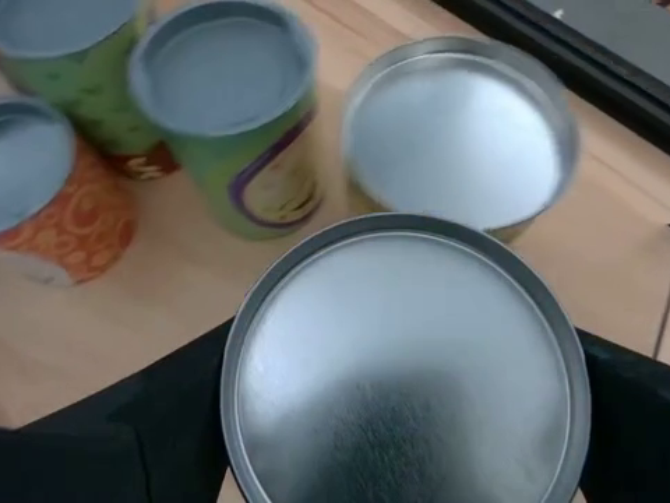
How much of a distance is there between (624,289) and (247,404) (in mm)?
204

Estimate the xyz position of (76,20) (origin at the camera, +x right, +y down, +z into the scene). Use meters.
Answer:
(-0.103, -0.092, 0.182)

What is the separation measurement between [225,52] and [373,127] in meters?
0.070

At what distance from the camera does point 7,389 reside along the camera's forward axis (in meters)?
0.250

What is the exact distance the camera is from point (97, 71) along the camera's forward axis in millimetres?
177

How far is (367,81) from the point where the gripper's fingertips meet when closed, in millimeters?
79

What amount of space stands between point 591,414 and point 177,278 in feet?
0.619

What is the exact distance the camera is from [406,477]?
7.6cm

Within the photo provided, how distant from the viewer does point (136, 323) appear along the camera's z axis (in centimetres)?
21.5

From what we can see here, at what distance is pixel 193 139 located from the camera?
0.501 feet

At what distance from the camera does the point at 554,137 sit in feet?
0.430

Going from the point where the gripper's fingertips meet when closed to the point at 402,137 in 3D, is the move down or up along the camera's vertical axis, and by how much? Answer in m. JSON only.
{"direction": "up", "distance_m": 0.053}

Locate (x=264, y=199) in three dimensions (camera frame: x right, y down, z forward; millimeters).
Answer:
(-29, -22, 191)

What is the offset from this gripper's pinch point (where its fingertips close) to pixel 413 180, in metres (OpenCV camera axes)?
(0.009, -0.040, 0.023)

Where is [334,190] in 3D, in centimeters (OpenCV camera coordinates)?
(0.0, -3.2, 24.1)

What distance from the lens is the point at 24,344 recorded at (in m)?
0.214

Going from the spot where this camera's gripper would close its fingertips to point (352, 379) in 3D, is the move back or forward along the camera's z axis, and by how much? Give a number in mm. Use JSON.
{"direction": "back", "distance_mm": 27}

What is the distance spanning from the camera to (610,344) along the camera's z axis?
85mm

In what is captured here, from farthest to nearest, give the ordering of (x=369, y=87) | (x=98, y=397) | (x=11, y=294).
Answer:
(x=11, y=294) > (x=369, y=87) > (x=98, y=397)

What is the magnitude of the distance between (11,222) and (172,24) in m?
0.095

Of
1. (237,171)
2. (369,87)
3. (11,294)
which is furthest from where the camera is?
(11,294)

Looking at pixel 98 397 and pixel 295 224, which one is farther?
pixel 295 224

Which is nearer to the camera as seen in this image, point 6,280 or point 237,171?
point 237,171

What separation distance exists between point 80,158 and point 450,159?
0.491ft

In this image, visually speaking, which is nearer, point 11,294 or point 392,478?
point 392,478

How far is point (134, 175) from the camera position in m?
0.234

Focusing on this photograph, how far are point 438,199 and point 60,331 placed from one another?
188 mm
